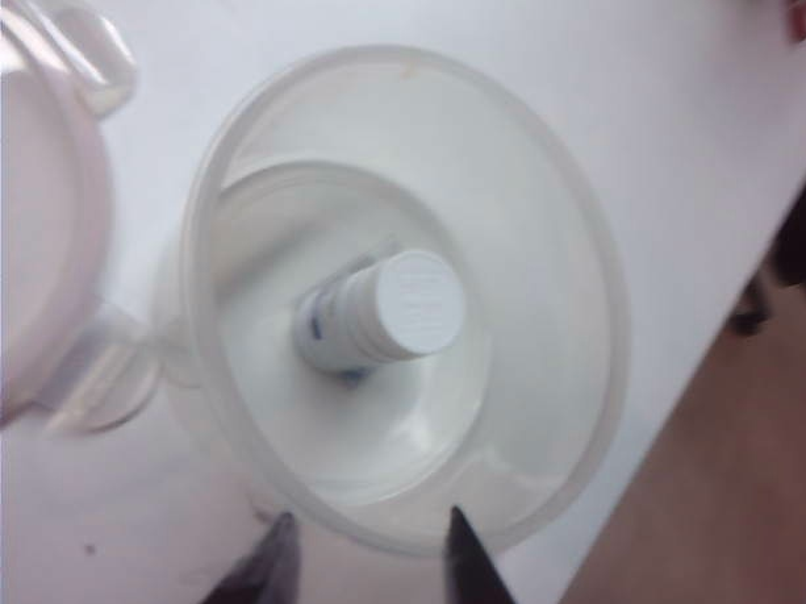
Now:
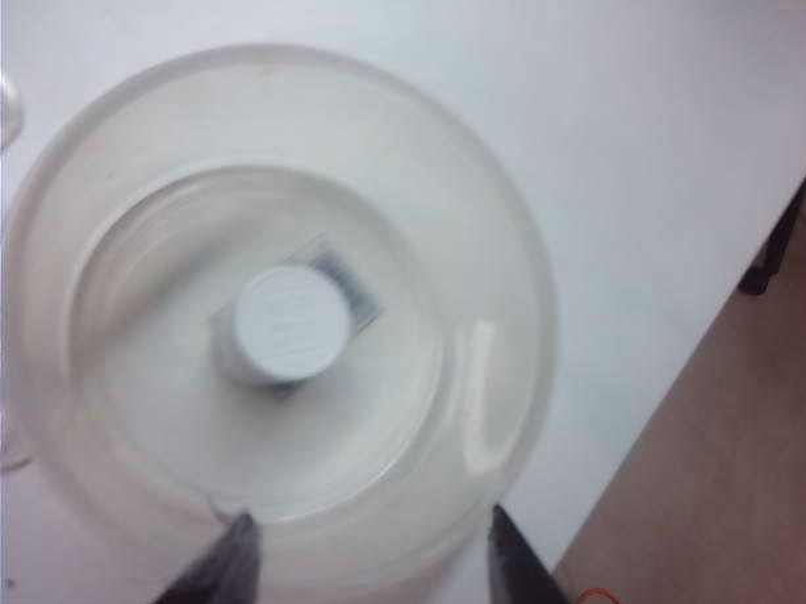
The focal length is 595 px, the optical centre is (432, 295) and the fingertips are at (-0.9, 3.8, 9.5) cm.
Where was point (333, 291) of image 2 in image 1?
[455, 278]
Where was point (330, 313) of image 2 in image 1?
[453, 299]
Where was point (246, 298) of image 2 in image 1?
[386, 272]
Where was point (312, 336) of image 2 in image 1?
[436, 317]
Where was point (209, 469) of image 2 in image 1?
[284, 446]
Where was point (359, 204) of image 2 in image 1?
[425, 214]
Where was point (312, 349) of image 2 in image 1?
[436, 328]
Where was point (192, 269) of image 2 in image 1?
[278, 252]
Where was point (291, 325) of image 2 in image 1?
[419, 305]
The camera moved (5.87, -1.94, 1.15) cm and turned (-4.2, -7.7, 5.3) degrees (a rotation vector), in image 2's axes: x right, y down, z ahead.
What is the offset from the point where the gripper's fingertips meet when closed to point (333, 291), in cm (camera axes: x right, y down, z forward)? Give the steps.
Same point in image 1: (455, 278)
Lens distortion: small
With the camera's turn undone = (455, 278) rotated by (4.2, 7.7, -5.3) degrees = (532, 228)
Disparity in x = 532 − 333 = 199 px
Pixels from centre = 532 − 432 = 100 px
Depth = (focal length × move right − pixels from centre × move ahead) ÷ disparity = (595 × 5.87 − 100 × 1.15) ÷ 199 = (3492.65 − 115) ÷ 199 = 3377.65 ÷ 199 = 17.0 cm
Right of the camera = (x − centre x) × depth ÷ focal length = (333 − 432) × 17.0 ÷ 595 = -2.8 cm
Down from the camera = (y − centre y) × depth ÷ focal length = (291 − 295) × 17.0 ÷ 595 = -0.1 cm
From the fingertips = (right, down, depth) − fingertips = (-2.8, -0.1, 17.0) − (-0.9, 3.8, 9.5) = (-1.9, -3.9, 7.5) cm
Would the fingertips close on that exact spot? no
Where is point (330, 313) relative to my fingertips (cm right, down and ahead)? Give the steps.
Same point in image 1: (453, 299)
Lens distortion: small
With the camera's turn undone = (453, 299) rotated by (4.2, 7.7, -5.3) degrees = (532, 249)
Disparity in x = 532 − 330 = 202 px
Pixels from centre = 532 − 432 = 100 px
Depth = (focal length × move right − pixels from centre × move ahead) ÷ disparity = (595 × 5.87 − 100 × 1.15) ÷ 202 = (3492.65 − 115) ÷ 202 = 3377.65 ÷ 202 = 16.7 cm
Right of the camera = (x − centre x) × depth ÷ focal length = (330 − 432) × 16.7 ÷ 595 = -2.9 cm
Down from the camera = (y − centre y) × depth ÷ focal length = (313 − 295) × 16.7 ÷ 595 = 0.5 cm
From the fingertips = (right, down, depth) − fingertips = (-2.9, 0.5, 16.7) − (-0.9, 3.8, 9.5) = (-2.0, -3.3, 7.2) cm
Would the fingertips close on that exact spot? no
